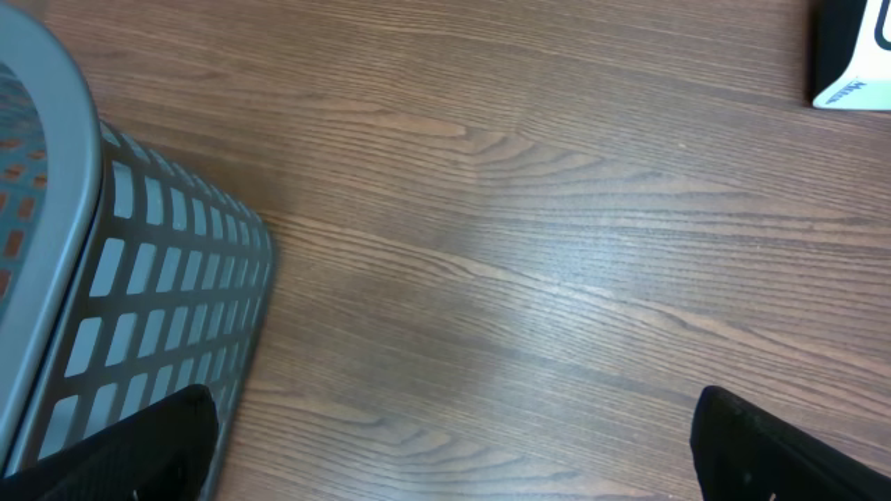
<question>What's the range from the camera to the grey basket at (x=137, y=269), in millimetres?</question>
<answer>about 220 mm</answer>
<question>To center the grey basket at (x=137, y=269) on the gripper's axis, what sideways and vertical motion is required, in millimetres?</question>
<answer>left 152 mm, down 32 mm</answer>
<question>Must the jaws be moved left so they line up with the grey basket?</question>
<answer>yep</answer>
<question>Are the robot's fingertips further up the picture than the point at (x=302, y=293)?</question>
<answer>nope</answer>
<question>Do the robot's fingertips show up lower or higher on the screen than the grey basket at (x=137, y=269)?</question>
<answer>lower</answer>
